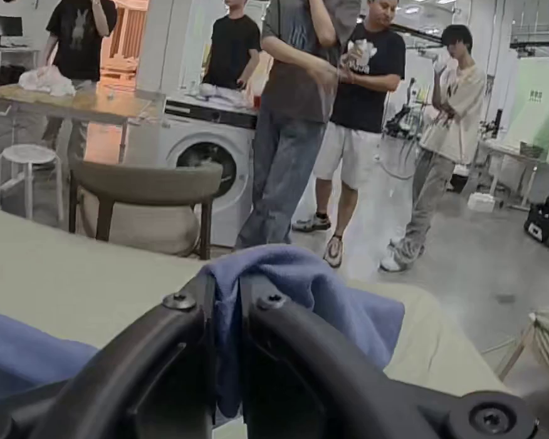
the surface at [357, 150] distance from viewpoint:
2.2 m
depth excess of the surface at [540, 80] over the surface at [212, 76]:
1.3 m
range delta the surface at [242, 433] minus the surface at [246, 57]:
-2.0 m
